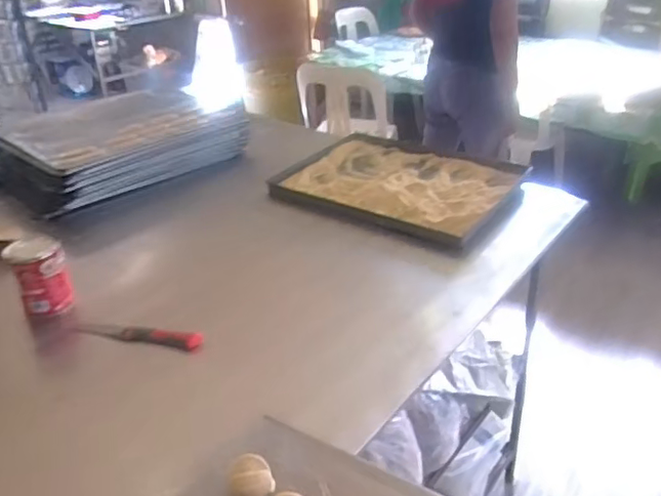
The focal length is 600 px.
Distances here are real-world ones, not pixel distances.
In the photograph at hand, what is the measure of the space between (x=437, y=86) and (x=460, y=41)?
206mm

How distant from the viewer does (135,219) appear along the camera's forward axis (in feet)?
4.111

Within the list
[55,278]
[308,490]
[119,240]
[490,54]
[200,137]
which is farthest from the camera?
[490,54]

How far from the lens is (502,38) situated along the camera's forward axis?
1.927m

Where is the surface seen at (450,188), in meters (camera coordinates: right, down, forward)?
(0.246, -0.123, 1.224)

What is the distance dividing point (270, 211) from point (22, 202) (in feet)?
1.691

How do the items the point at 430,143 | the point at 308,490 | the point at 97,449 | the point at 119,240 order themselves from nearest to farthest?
the point at 308,490, the point at 97,449, the point at 119,240, the point at 430,143

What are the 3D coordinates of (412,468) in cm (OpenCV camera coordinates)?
(13.5, 36.3, 98.6)

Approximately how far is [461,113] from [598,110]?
1.915ft

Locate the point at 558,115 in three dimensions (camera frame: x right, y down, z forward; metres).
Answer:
(0.927, -0.542, 2.404)

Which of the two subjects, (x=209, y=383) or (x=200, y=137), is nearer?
(x=209, y=383)

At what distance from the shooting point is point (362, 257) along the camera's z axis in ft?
3.375

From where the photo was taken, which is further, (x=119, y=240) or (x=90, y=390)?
(x=119, y=240)

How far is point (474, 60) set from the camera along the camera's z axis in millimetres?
2016

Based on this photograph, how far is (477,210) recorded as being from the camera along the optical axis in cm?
110.5

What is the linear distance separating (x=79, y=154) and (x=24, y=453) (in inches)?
26.05

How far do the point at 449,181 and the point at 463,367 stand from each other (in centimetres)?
39.3

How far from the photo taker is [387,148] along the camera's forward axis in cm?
143.1

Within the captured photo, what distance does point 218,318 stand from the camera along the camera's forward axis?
0.876m

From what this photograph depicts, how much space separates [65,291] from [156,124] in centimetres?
59.4

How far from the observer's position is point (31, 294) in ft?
3.003

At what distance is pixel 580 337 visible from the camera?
7.340 feet

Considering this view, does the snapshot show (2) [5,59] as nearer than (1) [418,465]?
No
